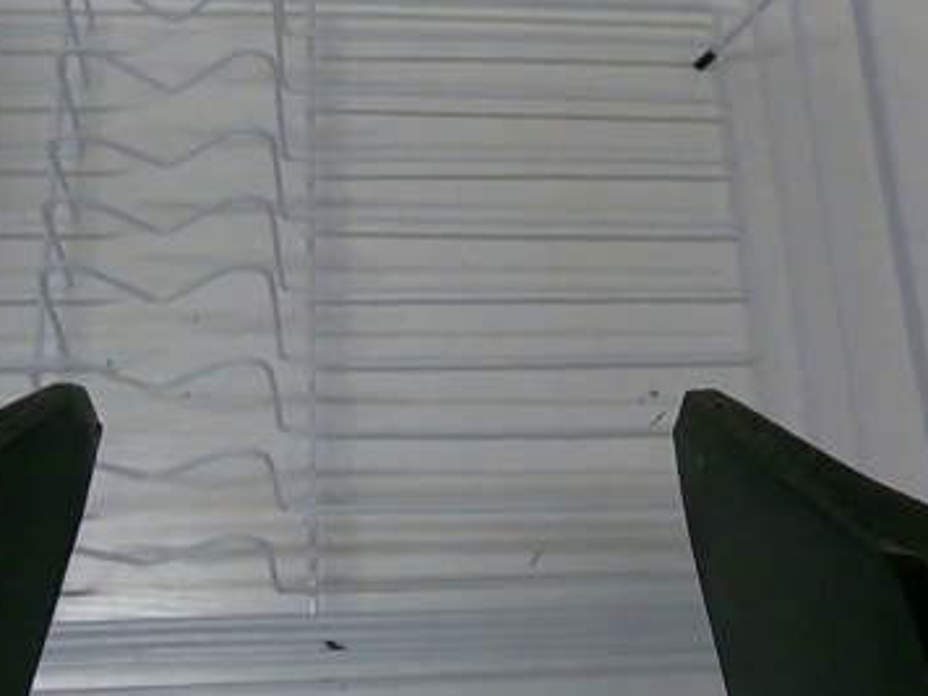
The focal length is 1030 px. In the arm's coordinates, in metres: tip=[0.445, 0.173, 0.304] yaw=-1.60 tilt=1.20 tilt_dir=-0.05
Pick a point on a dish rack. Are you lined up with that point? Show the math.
Dish rack: pixel (394, 155)
Going straight down, the gripper lands at: (367, 548)
Offset right in the picture ≈ 0.008 m
Offset up in the picture ≈ 0.175 m
Picture right, in the arm's axes = (cos(yaw), sin(yaw)) = (cos(-1.60), sin(-1.60)) = (-0.029, -1.000)
Picture up, in the arm's axes = (-sin(yaw), cos(yaw)) = (1.000, -0.029)
Move = offset right * picture right + offset up * picture up = 0.008 * (-0.029, -1.000) + 0.175 * (1.000, -0.029) = (0.175, -0.013) m
Target = tip + move = (0.445, 0.173) + (0.175, -0.013) = (0.620, 0.160) m
Length of the move = sqrt(0.175^2 + (-0.013)^2) = 0.175 m
Lined up (within 0.02 m)? 0.175 >= 0.02, so no
